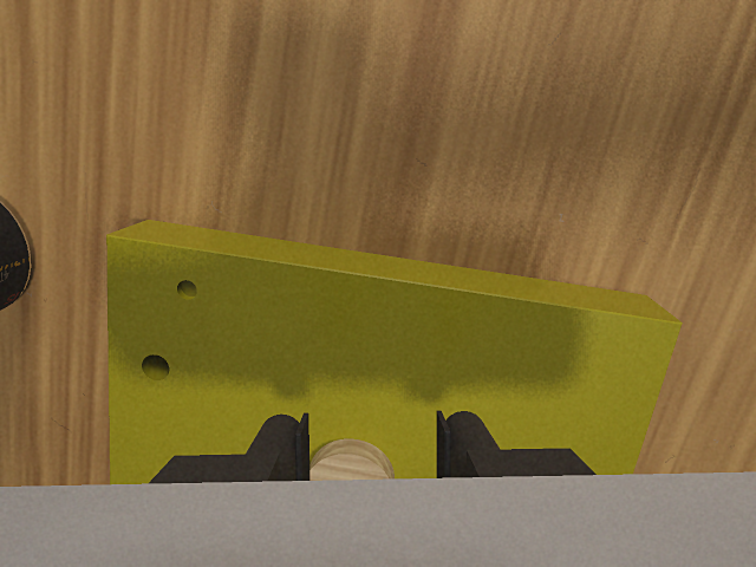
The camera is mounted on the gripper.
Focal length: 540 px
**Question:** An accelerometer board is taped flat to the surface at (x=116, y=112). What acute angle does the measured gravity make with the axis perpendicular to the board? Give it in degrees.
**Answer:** 0 degrees

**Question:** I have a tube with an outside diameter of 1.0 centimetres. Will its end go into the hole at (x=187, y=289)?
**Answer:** no

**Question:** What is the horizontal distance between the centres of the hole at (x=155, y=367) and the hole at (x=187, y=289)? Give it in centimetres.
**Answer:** 3.2 centimetres

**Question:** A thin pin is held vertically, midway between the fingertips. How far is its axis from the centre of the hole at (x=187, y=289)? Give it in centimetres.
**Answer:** 7.2 centimetres

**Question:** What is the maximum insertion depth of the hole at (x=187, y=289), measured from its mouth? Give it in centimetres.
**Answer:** 0.3 centimetres

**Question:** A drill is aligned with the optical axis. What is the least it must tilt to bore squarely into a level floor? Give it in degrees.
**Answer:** 17 degrees

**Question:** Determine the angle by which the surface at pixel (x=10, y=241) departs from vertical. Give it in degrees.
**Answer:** 0 degrees

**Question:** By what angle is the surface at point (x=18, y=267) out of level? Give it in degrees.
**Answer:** 90 degrees

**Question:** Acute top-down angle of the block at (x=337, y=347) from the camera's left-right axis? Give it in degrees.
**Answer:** 8 degrees

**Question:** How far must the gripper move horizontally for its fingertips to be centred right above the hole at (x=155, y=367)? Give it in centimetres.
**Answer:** 8.0 centimetres

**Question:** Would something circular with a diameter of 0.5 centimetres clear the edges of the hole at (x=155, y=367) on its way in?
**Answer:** yes

